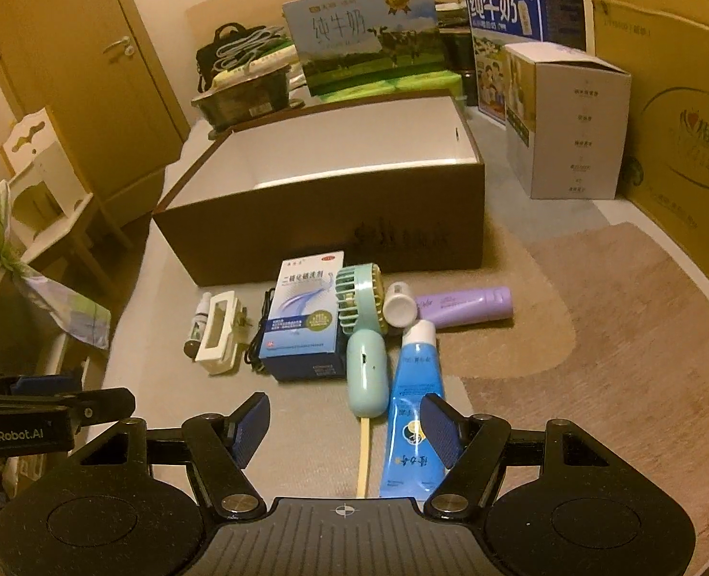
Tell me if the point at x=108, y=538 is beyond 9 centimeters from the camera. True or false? false
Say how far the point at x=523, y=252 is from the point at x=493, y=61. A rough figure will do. Roughly 42 centimeters.
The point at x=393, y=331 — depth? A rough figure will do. I'd estimate 29 centimeters.
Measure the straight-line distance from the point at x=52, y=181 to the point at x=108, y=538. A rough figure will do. Looks like 164 centimeters.
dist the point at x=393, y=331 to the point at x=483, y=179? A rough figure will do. approx 15 centimeters
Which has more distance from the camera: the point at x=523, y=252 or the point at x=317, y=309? The point at x=523, y=252 sits farther back.
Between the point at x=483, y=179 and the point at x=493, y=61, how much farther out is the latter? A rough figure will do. Close to 24 centimeters.
